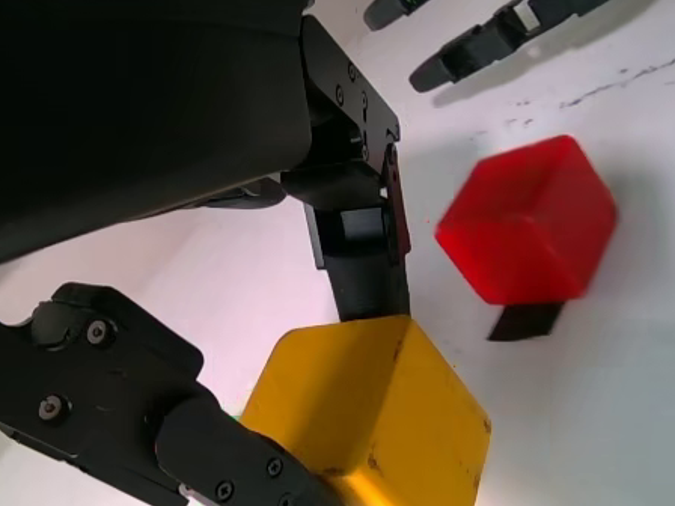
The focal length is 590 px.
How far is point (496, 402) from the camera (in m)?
0.231
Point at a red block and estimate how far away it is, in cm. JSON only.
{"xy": [526, 228], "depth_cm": 22.1}
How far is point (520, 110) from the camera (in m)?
0.357
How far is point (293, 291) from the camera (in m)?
0.395
